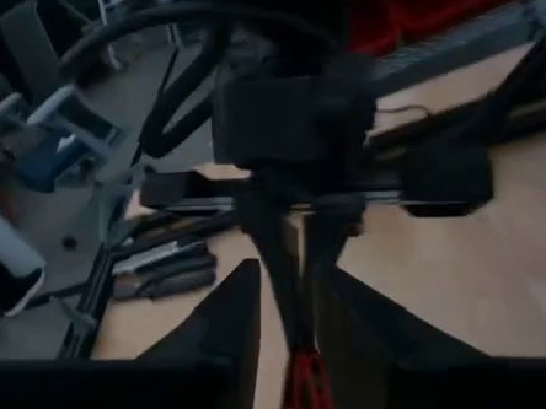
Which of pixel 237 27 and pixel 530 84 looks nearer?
pixel 237 27

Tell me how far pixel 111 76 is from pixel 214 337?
15.783ft

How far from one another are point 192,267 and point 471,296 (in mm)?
313

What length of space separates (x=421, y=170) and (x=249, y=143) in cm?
8.6

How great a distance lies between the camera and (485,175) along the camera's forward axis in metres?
0.189

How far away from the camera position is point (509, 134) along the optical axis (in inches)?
17.84

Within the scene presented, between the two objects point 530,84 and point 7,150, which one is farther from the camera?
point 7,150

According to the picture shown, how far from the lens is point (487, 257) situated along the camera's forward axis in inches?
14.60

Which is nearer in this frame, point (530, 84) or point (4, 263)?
point (530, 84)

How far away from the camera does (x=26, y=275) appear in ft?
6.916

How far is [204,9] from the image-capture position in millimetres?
184

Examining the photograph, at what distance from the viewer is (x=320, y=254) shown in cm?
21.2

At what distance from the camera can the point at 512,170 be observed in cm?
43.1

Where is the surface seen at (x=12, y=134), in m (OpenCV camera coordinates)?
(-2.512, -0.677, 3.701)

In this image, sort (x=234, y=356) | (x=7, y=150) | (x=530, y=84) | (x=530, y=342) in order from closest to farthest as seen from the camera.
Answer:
(x=234, y=356)
(x=530, y=342)
(x=530, y=84)
(x=7, y=150)

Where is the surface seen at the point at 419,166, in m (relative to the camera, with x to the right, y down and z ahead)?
(0.071, -0.019, 0.198)

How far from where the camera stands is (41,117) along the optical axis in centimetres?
153.5

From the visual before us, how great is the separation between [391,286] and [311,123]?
26.0 cm

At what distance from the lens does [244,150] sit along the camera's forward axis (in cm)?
18.2

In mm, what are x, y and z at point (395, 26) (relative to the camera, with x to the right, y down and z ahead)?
(508, -743, 1685)

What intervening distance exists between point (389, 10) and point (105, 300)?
1671 millimetres

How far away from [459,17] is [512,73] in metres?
1.442

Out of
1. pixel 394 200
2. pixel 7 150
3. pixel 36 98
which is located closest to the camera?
pixel 394 200
